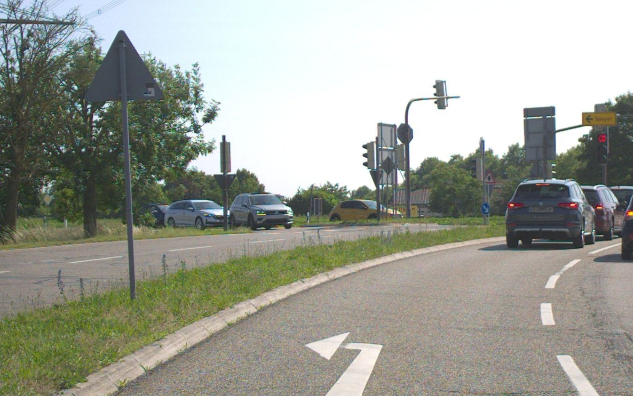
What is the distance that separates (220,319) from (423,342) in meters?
2.30

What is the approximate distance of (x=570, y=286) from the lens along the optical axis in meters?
22.6

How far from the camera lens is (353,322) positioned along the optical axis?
55.2 feet

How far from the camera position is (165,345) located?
13.4m

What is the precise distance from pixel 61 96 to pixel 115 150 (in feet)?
20.9

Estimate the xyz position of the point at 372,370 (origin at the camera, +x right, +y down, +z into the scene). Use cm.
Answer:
(44, 134, 1260)

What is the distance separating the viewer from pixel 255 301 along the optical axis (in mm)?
18246

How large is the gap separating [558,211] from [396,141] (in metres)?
32.7

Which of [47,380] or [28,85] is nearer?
[47,380]

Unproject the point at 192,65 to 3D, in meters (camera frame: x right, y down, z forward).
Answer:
(-3.85, -4.07, 49.86)

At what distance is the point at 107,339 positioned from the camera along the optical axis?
13158mm

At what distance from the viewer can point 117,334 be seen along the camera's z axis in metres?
13.2

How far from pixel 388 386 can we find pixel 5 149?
103ft

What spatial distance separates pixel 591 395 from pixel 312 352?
340 cm

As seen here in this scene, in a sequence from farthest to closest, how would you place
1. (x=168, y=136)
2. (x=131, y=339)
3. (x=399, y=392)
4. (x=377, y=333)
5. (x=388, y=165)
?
(x=388, y=165), (x=168, y=136), (x=377, y=333), (x=131, y=339), (x=399, y=392)

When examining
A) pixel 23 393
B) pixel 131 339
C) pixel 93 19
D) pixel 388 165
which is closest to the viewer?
pixel 23 393

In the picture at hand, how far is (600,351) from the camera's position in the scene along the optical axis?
14246mm

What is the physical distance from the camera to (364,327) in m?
16.3

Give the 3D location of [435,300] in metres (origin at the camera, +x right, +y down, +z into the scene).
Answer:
(1.48, 1.26, 20.00)

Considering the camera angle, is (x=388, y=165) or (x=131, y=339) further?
(x=388, y=165)

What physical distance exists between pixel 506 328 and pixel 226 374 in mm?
4684

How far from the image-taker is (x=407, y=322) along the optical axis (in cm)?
1686

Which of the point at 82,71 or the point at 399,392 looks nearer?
the point at 399,392
